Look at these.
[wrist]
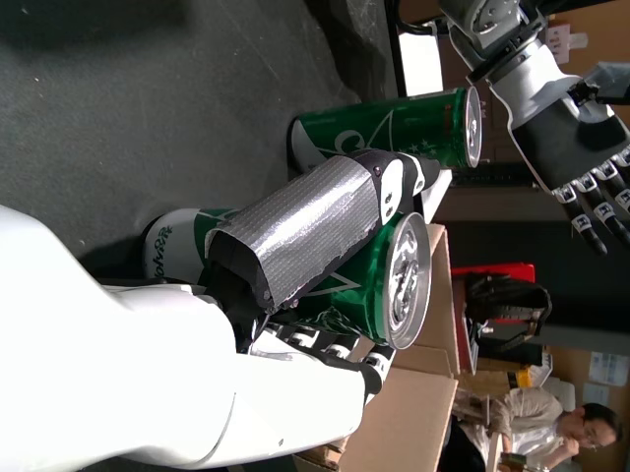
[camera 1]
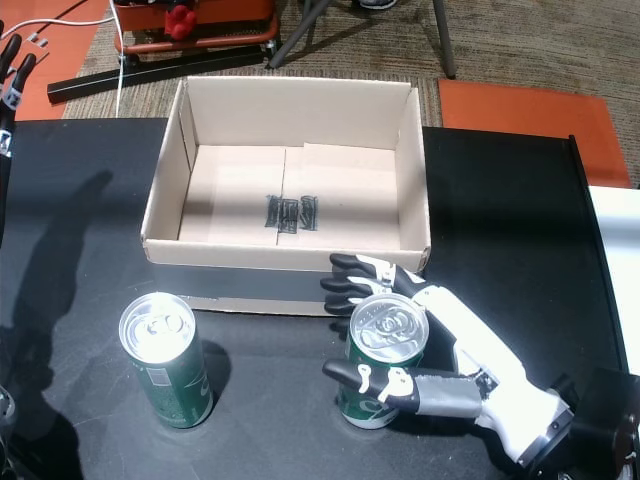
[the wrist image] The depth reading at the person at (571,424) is 2.01 metres.
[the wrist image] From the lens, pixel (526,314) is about 1.62 metres away.
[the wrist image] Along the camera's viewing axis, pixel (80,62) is 0.16 metres out.
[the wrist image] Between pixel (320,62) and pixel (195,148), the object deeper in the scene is pixel (320,62).
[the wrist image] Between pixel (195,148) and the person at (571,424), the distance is 2.49 metres.
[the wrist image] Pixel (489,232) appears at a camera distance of 3.05 metres.
